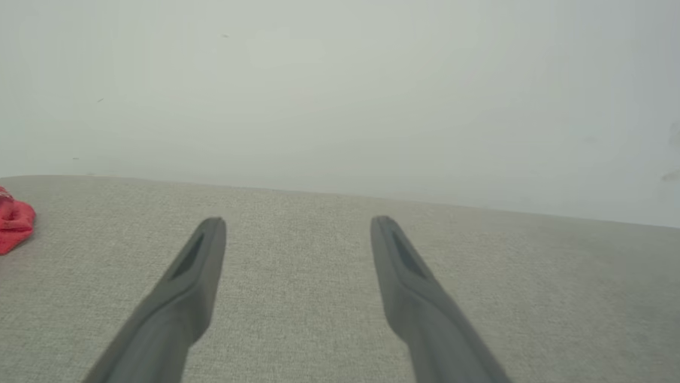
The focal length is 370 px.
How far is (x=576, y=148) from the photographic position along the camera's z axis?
69.5 cm

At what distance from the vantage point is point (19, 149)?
0.60 metres

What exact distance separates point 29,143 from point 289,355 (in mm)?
659

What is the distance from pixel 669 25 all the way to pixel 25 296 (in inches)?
35.85

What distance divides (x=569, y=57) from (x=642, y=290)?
406mm

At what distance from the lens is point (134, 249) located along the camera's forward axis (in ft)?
1.02

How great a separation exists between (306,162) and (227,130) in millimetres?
148

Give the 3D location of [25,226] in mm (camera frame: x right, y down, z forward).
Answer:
(-277, 31, 297)

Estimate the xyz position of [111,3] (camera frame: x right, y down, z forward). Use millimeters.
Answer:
(-339, -280, 519)

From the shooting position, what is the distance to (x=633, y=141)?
27.50 inches

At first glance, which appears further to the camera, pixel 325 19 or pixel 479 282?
pixel 325 19

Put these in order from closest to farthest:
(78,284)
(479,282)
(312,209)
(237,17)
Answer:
(78,284), (479,282), (312,209), (237,17)

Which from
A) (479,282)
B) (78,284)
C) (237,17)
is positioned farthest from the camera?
(237,17)

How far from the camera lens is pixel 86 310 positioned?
0.24 metres

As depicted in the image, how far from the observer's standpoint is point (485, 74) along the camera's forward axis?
2.033 feet

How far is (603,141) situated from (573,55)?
7.03 inches

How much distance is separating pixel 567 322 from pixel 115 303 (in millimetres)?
356

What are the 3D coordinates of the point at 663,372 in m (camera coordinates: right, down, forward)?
(0.241, 0.134, 0.276)

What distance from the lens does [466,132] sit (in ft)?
2.17

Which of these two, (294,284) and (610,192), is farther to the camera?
(610,192)

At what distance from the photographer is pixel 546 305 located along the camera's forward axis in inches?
12.81

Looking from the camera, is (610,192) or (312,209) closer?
(312,209)

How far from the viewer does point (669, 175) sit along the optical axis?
0.74 meters
